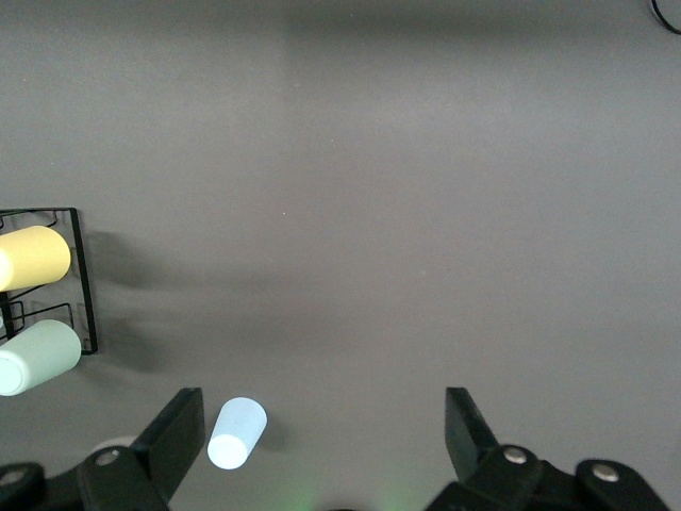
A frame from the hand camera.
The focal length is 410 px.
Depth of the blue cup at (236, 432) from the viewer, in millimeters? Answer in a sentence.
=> The blue cup at (236, 432) sits 582 mm from the camera.
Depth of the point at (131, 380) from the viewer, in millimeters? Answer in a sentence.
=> The point at (131, 380) sits 653 mm from the camera.
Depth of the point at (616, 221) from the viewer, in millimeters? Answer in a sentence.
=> The point at (616, 221) sits 568 mm from the camera.
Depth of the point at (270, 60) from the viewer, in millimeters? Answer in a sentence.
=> The point at (270, 60) sits 532 mm from the camera.
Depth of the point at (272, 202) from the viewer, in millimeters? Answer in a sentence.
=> The point at (272, 202) sits 577 mm from the camera.
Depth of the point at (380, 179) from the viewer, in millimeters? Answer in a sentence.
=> The point at (380, 179) sits 564 mm from the camera.
